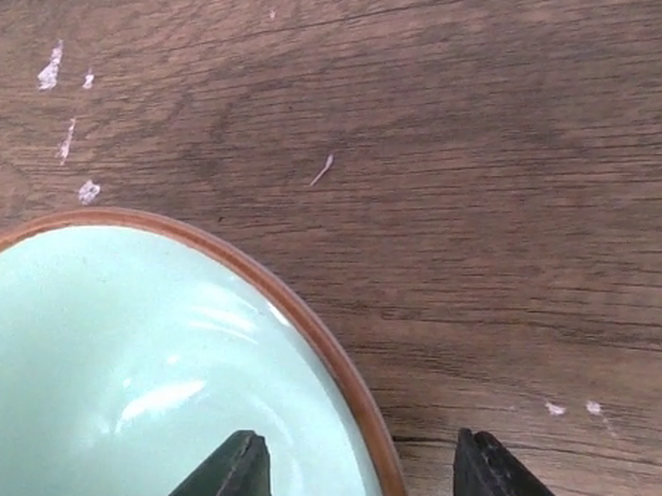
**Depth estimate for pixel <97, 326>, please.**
Looks like 5.3 in.

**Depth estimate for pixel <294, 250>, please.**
Looks like 6.2 in.

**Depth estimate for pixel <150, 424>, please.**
Looks like 5.9 in.

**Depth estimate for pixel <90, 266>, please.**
Looks like 4.7 in.

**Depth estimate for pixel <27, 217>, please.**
Looks like 7.7 in.

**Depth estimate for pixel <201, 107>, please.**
Looks like 6.8 in.

